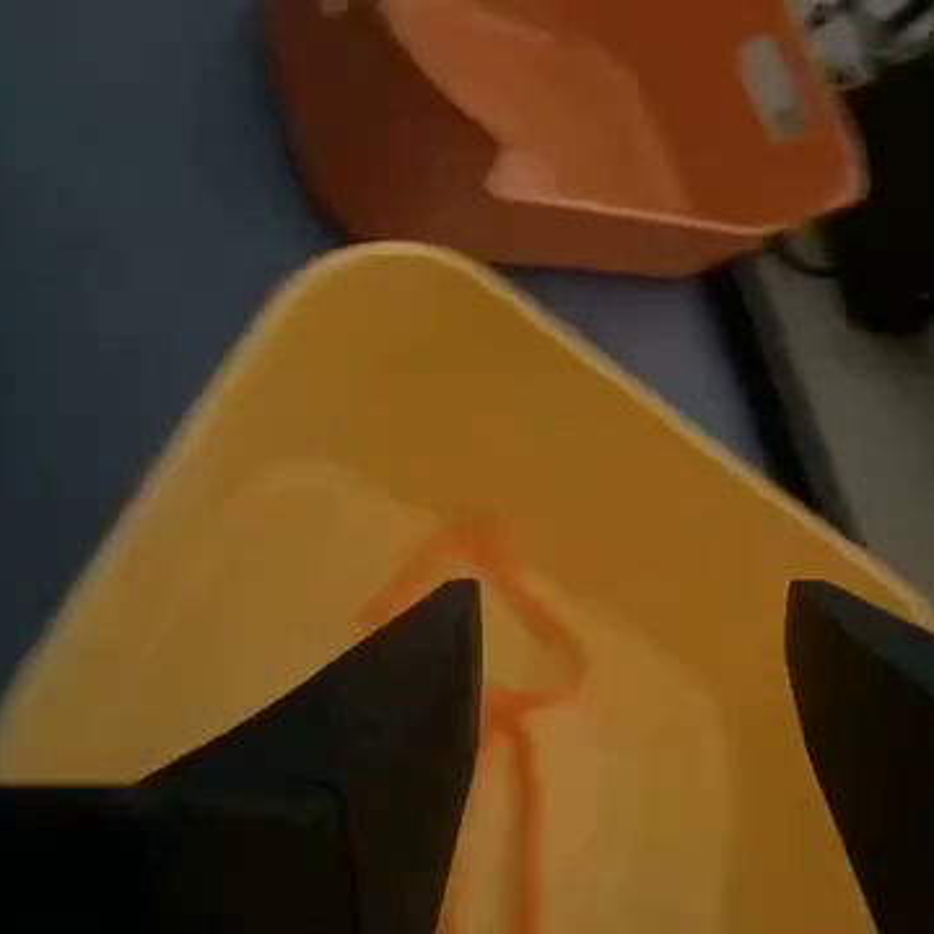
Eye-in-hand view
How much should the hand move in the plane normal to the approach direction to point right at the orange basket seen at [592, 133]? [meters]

To line the gripper up with the orange basket seen at [592, 133] in its own frame, it should move 0.002 m to the right and 0.064 m up.

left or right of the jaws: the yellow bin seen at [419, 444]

Hmm, left.

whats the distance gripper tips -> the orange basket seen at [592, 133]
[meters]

About 0.298 m from the orange basket seen at [592, 133].

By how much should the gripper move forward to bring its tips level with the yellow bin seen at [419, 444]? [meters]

Approximately 0.115 m.

